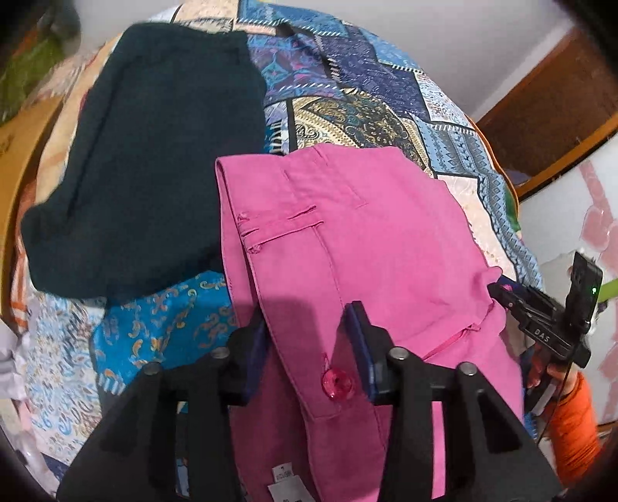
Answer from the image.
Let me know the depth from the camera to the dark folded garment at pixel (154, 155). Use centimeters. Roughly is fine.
15 centimeters from the camera.
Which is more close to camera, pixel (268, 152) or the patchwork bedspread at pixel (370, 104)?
Pixel (268, 152) is closer.
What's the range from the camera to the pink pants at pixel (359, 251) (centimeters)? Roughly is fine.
13 centimeters, roughly.
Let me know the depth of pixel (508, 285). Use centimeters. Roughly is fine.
It's roughly 22 centimeters from the lens.
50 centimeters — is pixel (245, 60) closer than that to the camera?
Yes.
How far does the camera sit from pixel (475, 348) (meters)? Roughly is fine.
About 0.13 meters.
